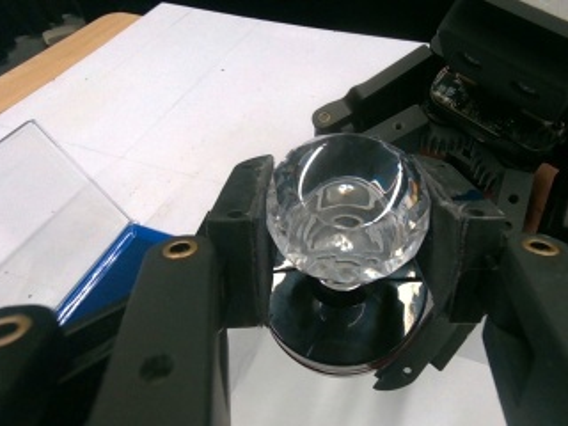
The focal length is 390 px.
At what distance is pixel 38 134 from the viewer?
0.23 m

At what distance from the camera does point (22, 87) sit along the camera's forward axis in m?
0.44

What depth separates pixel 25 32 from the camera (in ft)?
6.08

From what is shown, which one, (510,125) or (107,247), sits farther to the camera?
(107,247)

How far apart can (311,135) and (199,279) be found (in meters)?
0.29

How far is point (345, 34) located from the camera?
45.2cm

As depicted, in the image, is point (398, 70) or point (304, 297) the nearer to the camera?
point (304, 297)

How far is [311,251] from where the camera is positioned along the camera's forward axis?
91mm

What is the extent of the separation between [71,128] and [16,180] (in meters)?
0.17

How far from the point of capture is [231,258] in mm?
83

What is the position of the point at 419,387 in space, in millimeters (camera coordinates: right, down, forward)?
(73, 94, 200)

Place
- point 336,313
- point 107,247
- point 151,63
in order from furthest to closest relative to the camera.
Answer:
point 151,63 > point 107,247 > point 336,313

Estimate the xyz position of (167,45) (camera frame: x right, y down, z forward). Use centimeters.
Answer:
(-13.6, -19.8, 46.5)

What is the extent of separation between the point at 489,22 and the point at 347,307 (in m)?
0.09

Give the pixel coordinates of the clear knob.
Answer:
(347, 213)

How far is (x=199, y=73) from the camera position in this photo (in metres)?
0.42

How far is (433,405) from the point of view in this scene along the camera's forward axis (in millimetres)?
194

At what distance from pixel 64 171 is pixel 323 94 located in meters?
0.24
